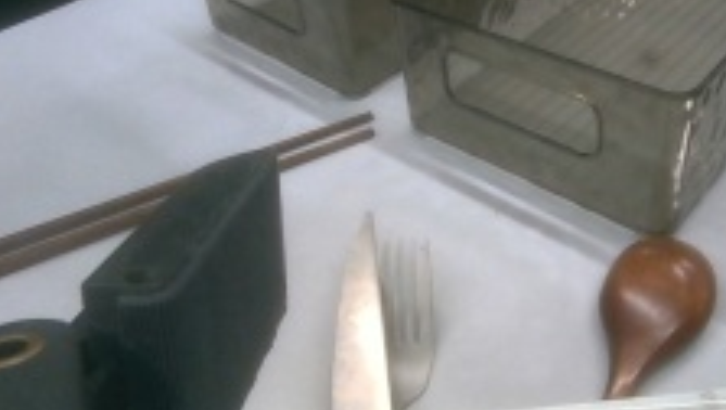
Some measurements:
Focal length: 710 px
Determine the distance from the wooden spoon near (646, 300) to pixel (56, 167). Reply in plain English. I get 31.1 cm.
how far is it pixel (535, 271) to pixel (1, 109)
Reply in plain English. Around 34.4 cm.
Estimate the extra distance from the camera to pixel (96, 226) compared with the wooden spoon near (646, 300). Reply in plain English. About 9.8 cm.
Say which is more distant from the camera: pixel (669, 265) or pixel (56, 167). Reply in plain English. I'd go with pixel (56, 167).
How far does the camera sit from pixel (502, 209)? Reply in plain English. Pixel (502, 209) sits about 32.3 cm away.
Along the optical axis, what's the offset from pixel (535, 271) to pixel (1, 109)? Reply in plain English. The gap is 16.3 cm.
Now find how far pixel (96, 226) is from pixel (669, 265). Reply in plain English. About 26.0 cm, straight-line.
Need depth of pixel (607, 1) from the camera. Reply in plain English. Looks like 44.3 cm.
